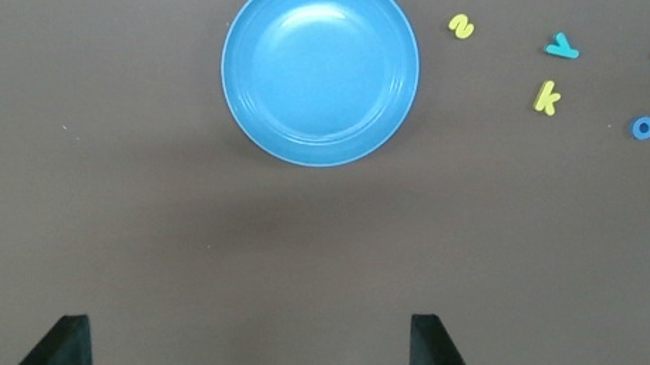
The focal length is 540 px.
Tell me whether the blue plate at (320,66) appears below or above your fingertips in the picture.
above
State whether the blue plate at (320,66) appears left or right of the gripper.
right
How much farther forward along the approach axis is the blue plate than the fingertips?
approximately 0.399 meters
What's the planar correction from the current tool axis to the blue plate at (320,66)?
0.044 meters right; 0.085 meters up
